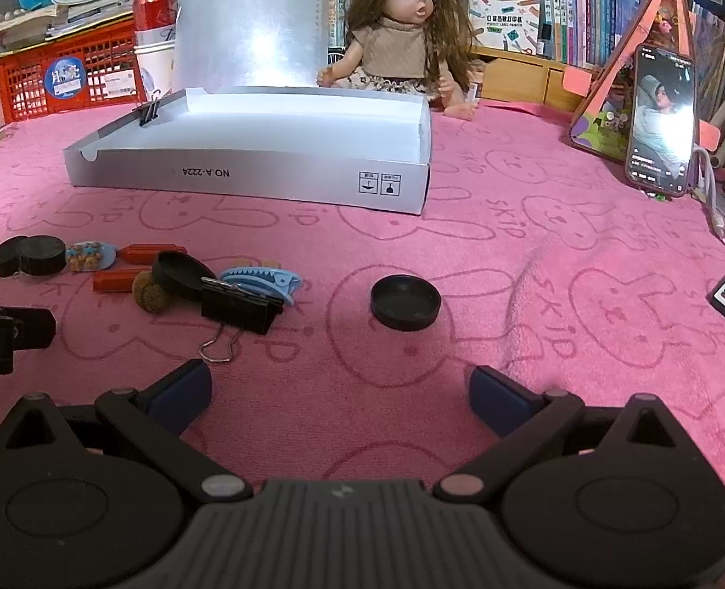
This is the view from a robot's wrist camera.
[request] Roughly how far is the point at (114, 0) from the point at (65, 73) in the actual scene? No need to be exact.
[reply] 17 centimeters.
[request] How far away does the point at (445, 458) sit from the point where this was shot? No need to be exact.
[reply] 14 centimeters.
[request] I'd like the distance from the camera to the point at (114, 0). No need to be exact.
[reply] 42 centimeters.
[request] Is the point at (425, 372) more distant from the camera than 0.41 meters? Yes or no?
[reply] No.
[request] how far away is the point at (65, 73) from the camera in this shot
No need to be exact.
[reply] 50 centimeters.
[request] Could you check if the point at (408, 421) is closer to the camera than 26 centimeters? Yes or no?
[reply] Yes.
